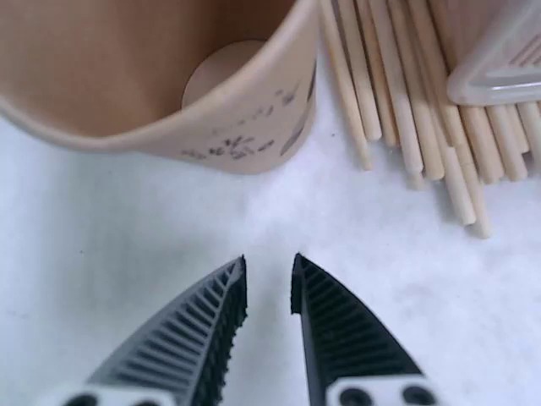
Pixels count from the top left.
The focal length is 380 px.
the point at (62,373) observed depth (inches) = 5.9
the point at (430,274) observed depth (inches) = 5.2
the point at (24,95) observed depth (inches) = 2.9
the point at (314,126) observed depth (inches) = 5.8
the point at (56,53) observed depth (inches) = 3.6
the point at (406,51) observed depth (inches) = 5.5
